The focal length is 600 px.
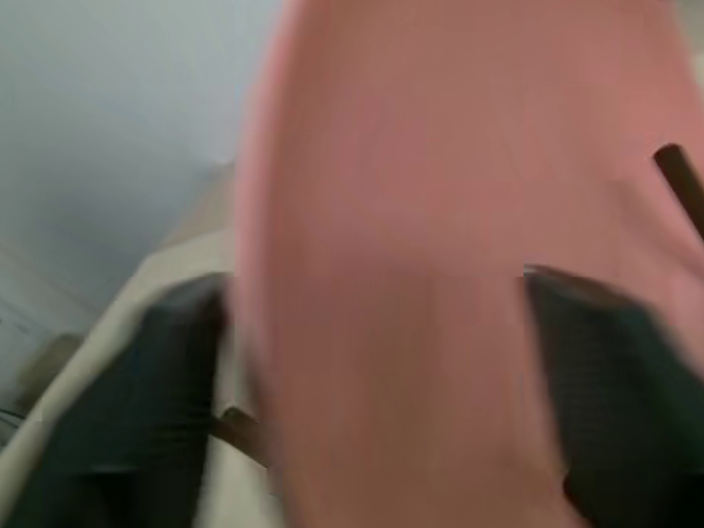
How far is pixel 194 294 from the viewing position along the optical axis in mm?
83

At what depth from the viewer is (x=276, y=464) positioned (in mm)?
78

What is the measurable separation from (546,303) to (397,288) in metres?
0.026

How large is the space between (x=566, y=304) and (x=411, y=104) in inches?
2.19

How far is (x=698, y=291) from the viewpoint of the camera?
18.7 centimetres

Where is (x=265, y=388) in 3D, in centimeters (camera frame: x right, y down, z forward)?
(-1.2, 1.7, 7.8)

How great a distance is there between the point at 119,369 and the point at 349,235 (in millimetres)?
46

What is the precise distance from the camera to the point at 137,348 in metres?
0.074

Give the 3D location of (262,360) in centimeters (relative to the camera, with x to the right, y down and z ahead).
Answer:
(-1.2, 1.3, 7.9)

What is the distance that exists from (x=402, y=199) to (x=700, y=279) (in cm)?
12.3

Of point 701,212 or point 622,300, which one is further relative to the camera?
point 701,212

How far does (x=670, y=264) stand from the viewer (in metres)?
0.185

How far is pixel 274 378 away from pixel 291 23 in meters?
0.051

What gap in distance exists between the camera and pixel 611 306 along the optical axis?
0.081 metres

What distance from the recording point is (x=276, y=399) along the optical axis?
0.260 ft

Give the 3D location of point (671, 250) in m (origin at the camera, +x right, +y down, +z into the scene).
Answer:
(0.097, -0.004, 0.185)

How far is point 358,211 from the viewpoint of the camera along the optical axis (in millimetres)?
107

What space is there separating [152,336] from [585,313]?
59 mm

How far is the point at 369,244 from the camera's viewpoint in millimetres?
106
